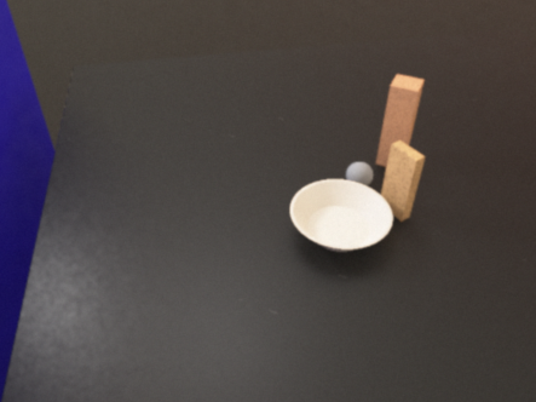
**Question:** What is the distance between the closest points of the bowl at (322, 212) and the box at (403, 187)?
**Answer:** 1.7 cm

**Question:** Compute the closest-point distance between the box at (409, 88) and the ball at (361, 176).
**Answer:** 4.5 cm

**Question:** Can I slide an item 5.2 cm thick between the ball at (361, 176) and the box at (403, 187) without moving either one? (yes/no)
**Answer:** no

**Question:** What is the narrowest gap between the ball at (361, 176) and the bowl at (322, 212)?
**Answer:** 2.0 cm

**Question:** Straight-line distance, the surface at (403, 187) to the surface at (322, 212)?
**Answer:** 11.7 cm

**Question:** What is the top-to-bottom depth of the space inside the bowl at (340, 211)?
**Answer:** 2.8 cm

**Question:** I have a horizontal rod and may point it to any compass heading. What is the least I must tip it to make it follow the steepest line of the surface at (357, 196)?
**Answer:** 51 degrees

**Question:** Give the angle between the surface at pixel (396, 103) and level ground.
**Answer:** 90 degrees

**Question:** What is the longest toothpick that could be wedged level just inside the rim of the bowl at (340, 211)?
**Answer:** 13.0 cm

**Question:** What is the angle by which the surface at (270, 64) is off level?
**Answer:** 0 degrees

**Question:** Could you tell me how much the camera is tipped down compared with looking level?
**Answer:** 42 degrees

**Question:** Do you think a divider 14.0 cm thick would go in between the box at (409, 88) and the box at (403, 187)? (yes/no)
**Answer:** no

